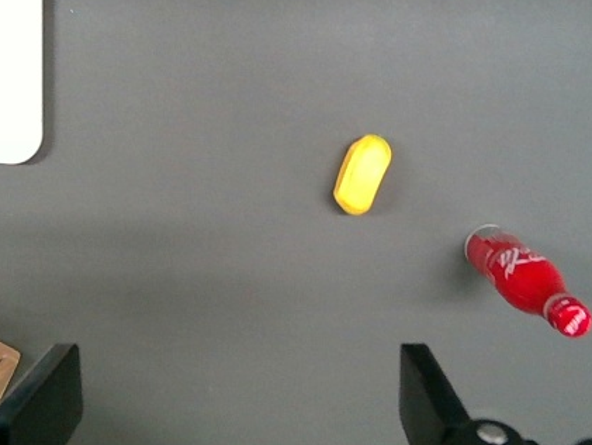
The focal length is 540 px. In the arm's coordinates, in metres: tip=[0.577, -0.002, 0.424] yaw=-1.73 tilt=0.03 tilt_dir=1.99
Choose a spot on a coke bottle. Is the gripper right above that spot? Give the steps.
Coke bottle: pixel (526, 283)
Where the gripper would land: (269, 162)
Error right in the picture ≈ 0.218 m
Error up in the picture ≈ -0.089 m
Picture right, in the arm's axes = (cos(yaw), sin(yaw)) = (cos(-1.73), sin(-1.73)) = (-0.159, -0.987)
Picture up, in the arm's axes = (-sin(yaw), cos(yaw)) = (0.987, -0.159)
Move = error right × picture right + error up × picture up = 0.218 × (-0.159, -0.987) + (-0.089) × (0.987, -0.159) = (-0.123, -0.201) m
New position = tip + move = (0.577, -0.002) + (-0.123, -0.201) = (0.454, -0.203) m
Length of the move = √((-0.123)² + (-0.201)²) = 0.236 m
Lined up (within 0.02 m)? 0.236 ≥ 0.02, so no
